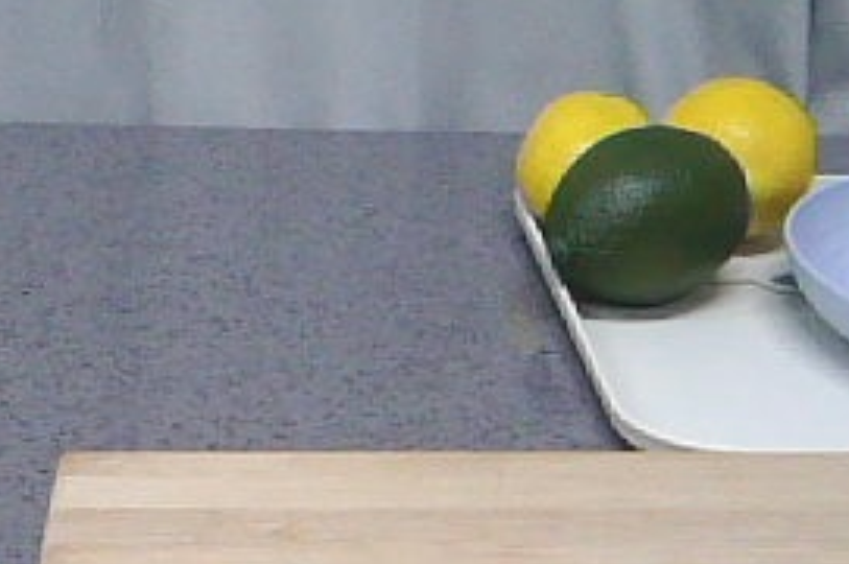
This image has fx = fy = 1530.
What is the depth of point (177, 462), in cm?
45.7
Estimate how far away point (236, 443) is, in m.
0.51
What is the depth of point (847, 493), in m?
0.45
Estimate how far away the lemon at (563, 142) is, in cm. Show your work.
True size ≈ 5.6 cm
Opposite edges: (518, 180), (619, 95)
Size in the image = sqrt((619 - 518)^2 + (180 - 95)^2) = 132 px
Depth = focal length * true size / size in the image = 1530 * 5.6 / 132 = 64.9 cm
